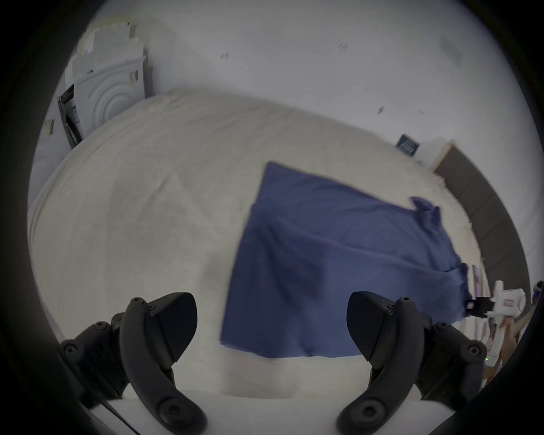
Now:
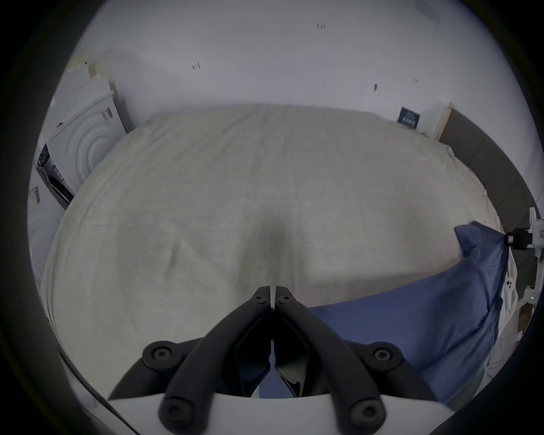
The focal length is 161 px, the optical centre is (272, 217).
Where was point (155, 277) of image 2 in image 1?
[142, 197]
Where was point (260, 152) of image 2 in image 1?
[256, 133]
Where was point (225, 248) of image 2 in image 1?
[205, 186]
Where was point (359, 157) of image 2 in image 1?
[340, 156]
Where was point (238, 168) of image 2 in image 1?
[234, 139]
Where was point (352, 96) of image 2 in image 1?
[356, 113]
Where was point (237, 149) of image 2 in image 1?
[238, 127]
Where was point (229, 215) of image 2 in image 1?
[216, 166]
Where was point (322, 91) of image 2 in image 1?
[330, 103]
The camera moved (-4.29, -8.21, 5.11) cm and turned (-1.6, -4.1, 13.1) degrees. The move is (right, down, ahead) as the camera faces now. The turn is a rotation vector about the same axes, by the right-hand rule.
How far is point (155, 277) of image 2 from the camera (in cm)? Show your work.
In image 1: (142, 197)
Lens distortion: too large to triangulate
Estimated depth ≈ 19.1 cm
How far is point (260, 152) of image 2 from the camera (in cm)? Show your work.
In image 1: (256, 133)
Lens distortion: too large to triangulate
Estimated depth ≈ 36.0 cm
